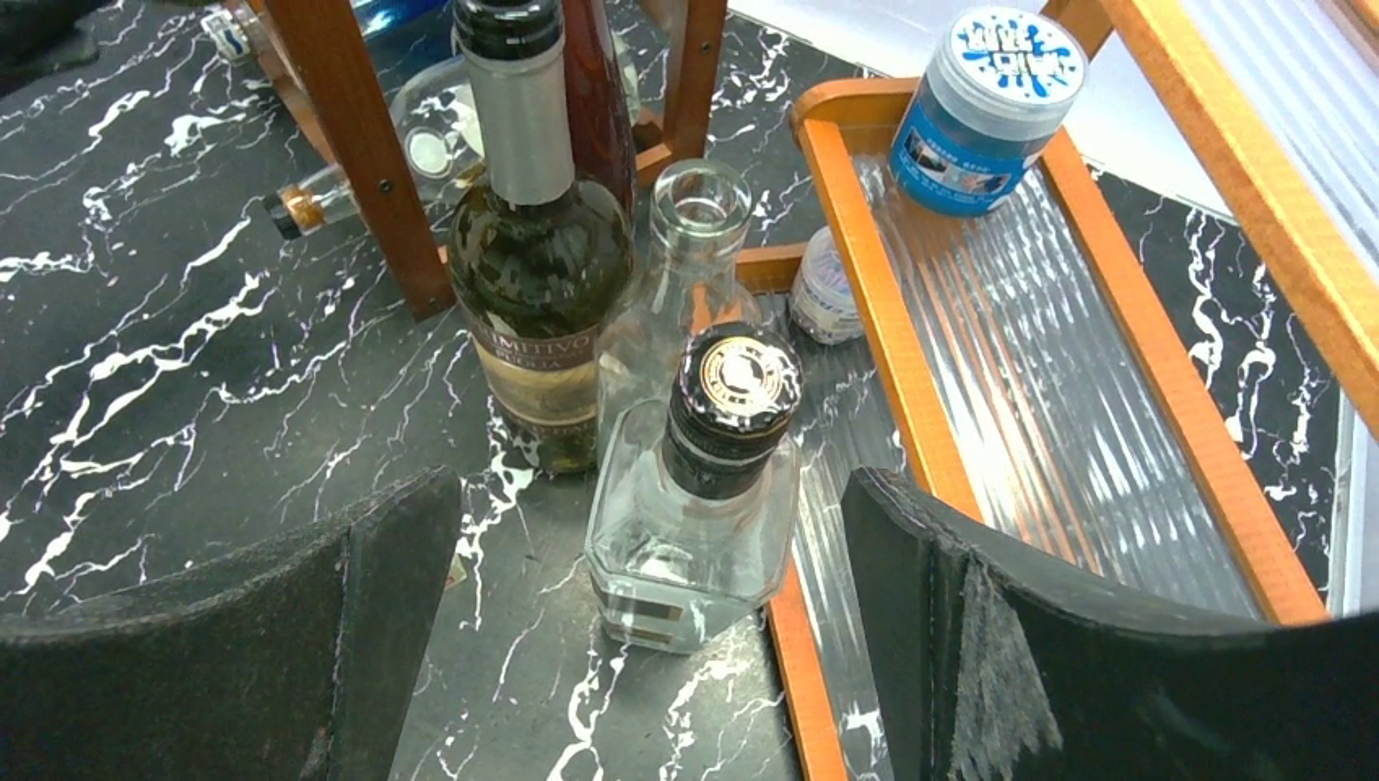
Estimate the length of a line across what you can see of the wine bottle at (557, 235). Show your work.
True span ≈ 6.8 cm
Endpoints: (449, 235), (628, 235)
Apparent span = 628 - 449 = 179 px
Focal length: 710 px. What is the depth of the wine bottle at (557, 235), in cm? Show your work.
Depth = focal length · true span / apparent span = 710 · 6.8 / 179 = 27.0 cm
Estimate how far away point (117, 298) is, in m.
0.450
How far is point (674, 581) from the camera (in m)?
0.222
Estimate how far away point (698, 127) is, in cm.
49.1
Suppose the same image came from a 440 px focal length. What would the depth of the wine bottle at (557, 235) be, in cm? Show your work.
Depth = focal length · true span / apparent span = 440 · 6.8 / 179 = 16.7 cm
